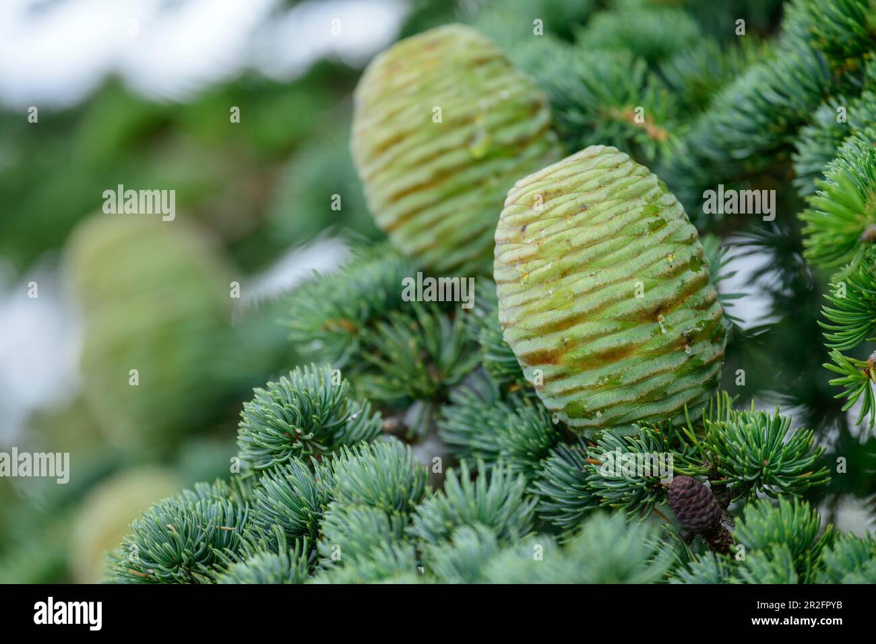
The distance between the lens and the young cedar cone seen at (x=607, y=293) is 31 cm.
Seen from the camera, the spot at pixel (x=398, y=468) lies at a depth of 32 cm.
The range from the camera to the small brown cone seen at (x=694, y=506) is 30 cm.
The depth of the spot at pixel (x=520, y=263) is 32 cm.
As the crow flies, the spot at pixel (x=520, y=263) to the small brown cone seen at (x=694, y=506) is 8 cm.
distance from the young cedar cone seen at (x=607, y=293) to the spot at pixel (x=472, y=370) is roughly 8 cm
